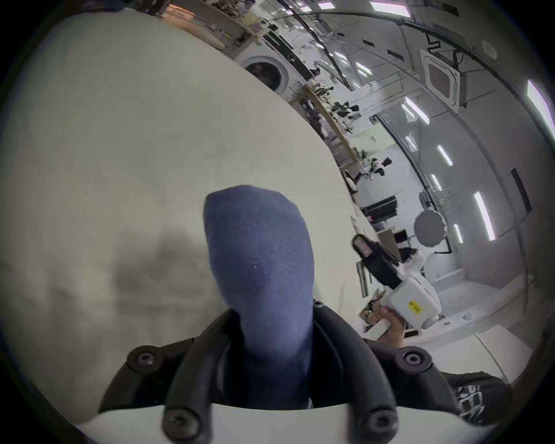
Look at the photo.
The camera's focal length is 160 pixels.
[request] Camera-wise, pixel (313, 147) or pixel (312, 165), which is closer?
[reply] Pixel (312, 165)
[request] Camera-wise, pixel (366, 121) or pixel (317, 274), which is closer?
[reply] Pixel (317, 274)
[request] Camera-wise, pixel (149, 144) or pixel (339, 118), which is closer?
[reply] Pixel (149, 144)
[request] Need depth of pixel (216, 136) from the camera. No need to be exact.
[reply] Approximately 26cm
